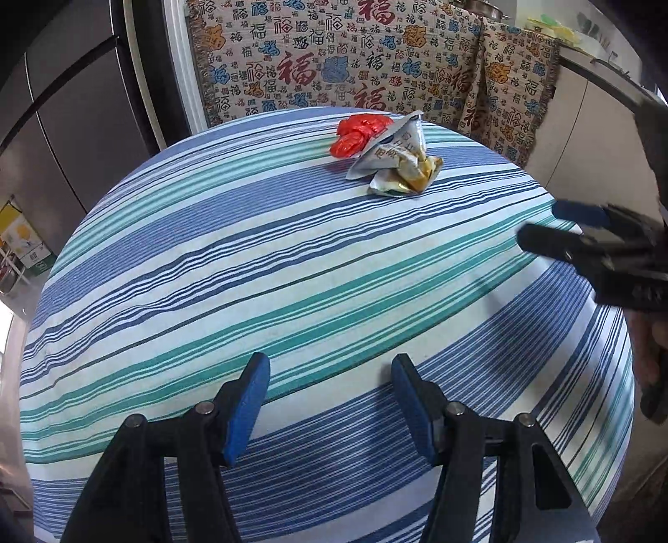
[INFO] crumpled red wrapper in view: Yes.
[INFO] the tabletop at (251,267) depth from viewpoint: 16.1 centimetres.
[INFO] line length the surface at (395,253) to the crushed silver-and-yellow wrapper at (396,167): 8.0 centimetres.
[INFO] the surface at (490,262) compared to the surface at (504,334), nearer: The surface at (504,334).
